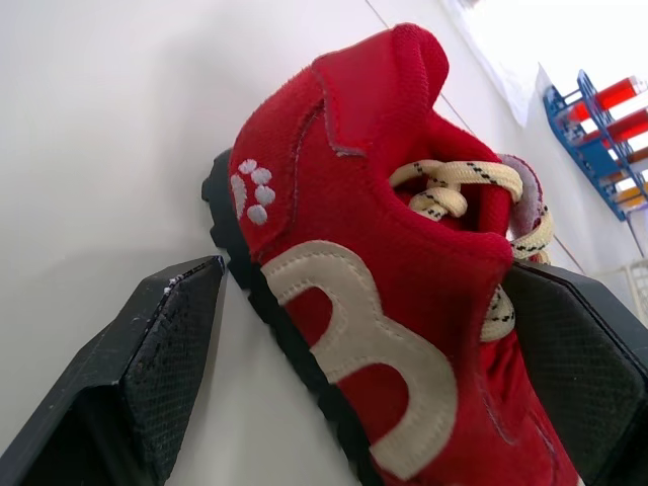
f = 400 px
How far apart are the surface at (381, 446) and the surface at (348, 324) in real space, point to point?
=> 32 millimeters
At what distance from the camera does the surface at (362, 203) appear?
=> 84 millimeters
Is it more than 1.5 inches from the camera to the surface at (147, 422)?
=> yes
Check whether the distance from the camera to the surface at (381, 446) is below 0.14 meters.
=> yes
